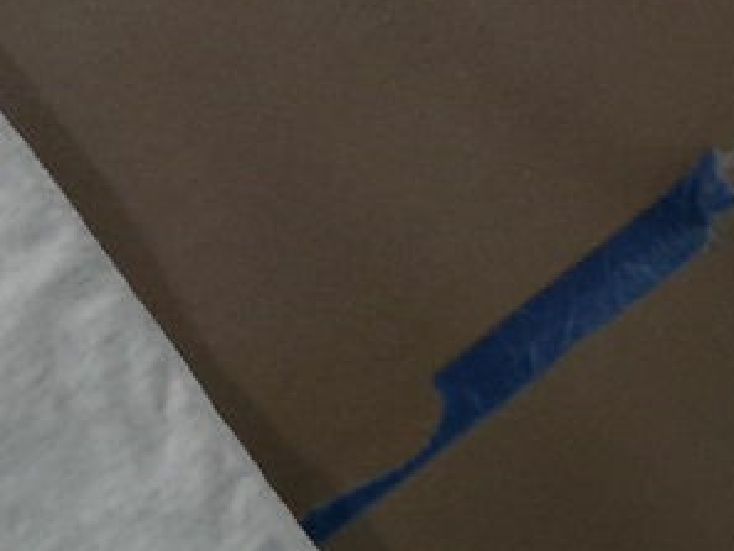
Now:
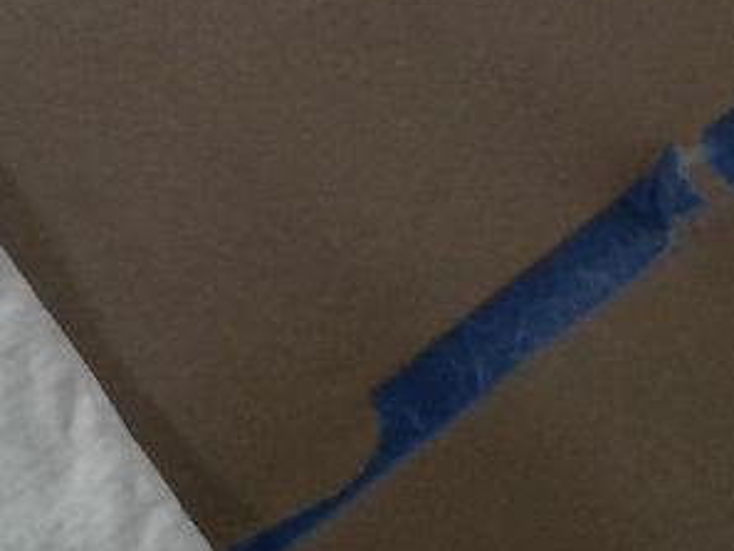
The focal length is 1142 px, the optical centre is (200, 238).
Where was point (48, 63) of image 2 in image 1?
[138, 76]
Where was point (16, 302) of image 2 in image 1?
[113, 295]
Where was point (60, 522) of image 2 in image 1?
[155, 491]
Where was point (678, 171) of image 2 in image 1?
[717, 173]
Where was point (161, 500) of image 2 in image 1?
[247, 471]
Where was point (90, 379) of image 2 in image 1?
[180, 363]
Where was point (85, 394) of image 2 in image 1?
[176, 377]
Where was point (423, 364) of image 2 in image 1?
[483, 349]
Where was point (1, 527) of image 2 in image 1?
[102, 495]
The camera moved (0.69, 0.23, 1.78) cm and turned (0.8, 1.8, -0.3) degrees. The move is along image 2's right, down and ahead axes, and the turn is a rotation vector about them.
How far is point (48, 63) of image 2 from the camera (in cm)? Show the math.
Match in image 1: (138, 76)
Lens distortion: small
With the camera's turn undone = (138, 76) rotated by (-0.8, -1.8, 0.3) degrees = (103, 91)
Parallax in x = 103 - 48 = 55 px
Pixels from centre = 103 - 200 = -97 px
Depth = (focal length * move right - pixels from centre * move ahead) / parallax = (1142 * 0.69 - (-97) * 1.78) / 55 = (787.98 - (-172.66)) / 55 = 960.64 / 55 = 17.5 cm
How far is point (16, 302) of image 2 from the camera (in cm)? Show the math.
Match in image 1: (113, 295)
Lens distortion: small
With the camera's turn undone = (113, 295) rotated by (-0.8, -1.8, 0.3) degrees = (76, 311)
Parallax in x = 76 - 16 = 60 px
Pixels from centre = 76 - 200 = -124 px
Depth = (focal length * move right - pixels from centre * move ahead) / parallax = (1142 * 0.69 - (-124) * 1.78) / 60 = (787.98 - (-220.72)) / 60 = 1008.7 / 60 = 16.8 cm
